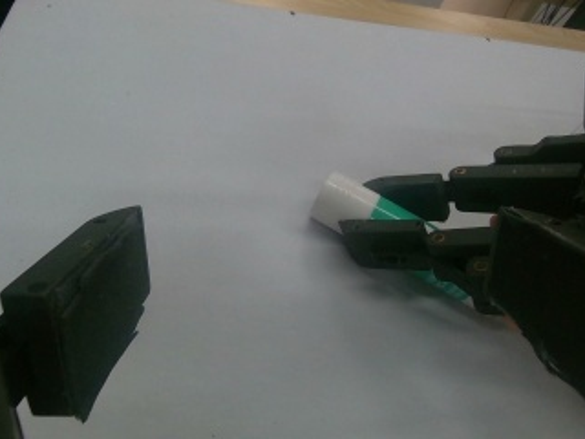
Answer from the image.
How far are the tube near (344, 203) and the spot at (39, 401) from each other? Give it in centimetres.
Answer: 14.4 centimetres
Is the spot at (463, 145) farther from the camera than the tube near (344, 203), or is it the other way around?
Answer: the spot at (463, 145)
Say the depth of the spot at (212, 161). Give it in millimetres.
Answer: 215 millimetres
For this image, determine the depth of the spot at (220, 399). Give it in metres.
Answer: 0.145 metres
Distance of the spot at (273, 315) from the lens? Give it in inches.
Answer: 6.7 inches
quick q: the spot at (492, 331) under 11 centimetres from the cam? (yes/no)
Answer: no
